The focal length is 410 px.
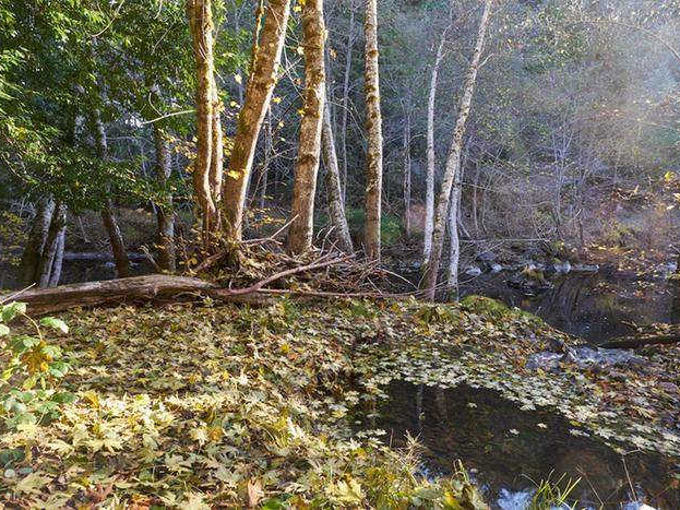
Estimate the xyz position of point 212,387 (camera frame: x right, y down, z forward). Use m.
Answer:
(-1.11, 1.15, 3.54)

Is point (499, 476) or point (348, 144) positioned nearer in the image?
point (499, 476)

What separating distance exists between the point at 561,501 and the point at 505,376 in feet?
9.89

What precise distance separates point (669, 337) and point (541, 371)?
360 cm

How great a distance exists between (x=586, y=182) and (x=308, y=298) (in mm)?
21814

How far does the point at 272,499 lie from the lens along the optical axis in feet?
7.21

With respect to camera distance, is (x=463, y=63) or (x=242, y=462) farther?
(x=463, y=63)

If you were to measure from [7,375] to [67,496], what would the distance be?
29.8 inches

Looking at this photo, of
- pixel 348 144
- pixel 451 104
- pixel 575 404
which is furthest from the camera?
pixel 348 144

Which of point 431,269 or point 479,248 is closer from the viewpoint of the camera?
point 431,269

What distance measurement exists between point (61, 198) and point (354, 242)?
13.8 meters

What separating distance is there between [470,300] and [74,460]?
8.53 meters

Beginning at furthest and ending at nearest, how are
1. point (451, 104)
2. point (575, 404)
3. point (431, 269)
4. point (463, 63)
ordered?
point (451, 104), point (463, 63), point (431, 269), point (575, 404)

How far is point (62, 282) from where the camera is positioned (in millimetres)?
14532

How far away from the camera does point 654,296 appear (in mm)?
14365

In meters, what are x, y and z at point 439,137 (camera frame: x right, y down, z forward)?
(5.38, -6.39, 22.29)

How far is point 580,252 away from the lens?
69.8 feet

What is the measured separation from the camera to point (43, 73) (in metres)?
7.84

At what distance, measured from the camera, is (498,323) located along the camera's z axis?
8.09m

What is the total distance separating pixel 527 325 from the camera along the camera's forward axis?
826 centimetres

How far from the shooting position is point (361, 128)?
74.3ft

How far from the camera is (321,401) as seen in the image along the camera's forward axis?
174 inches

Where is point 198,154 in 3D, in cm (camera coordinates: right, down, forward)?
(-205, -145, 588)
